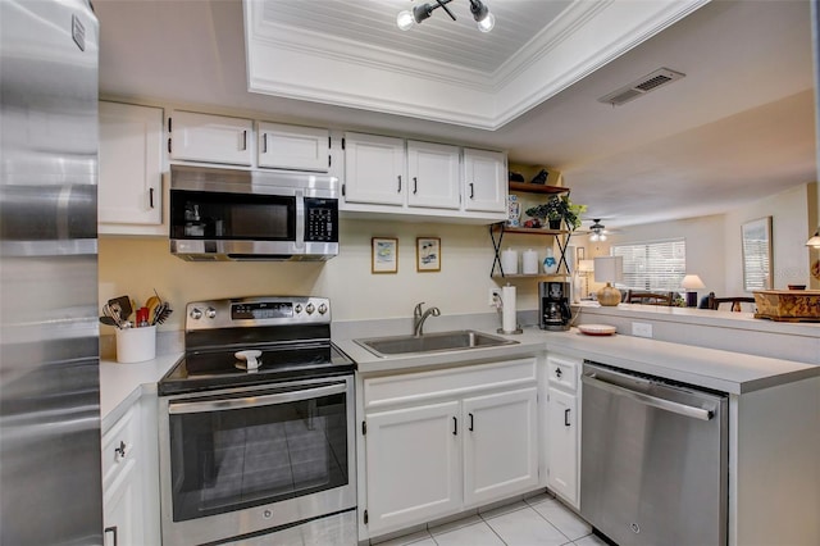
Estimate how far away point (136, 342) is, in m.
1.759
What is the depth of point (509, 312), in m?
2.525
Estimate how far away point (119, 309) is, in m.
1.870
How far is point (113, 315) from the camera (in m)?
1.774
